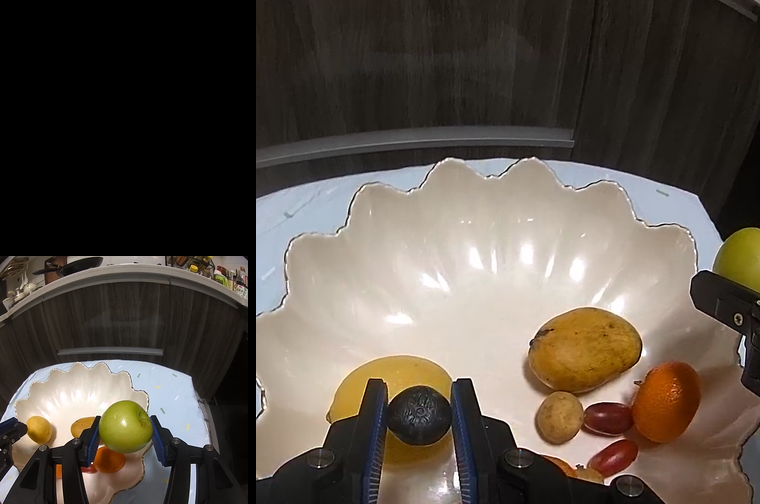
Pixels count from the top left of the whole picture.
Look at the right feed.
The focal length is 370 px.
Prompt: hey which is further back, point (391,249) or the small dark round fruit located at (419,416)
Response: point (391,249)

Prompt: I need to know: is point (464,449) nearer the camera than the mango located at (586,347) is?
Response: Yes.

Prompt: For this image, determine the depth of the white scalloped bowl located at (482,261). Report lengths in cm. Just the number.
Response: 25.9

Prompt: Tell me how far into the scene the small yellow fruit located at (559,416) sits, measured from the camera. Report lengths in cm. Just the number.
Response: 17.7

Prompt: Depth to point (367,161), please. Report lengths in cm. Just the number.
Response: 54.5

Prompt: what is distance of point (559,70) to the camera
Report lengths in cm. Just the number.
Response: 51.9

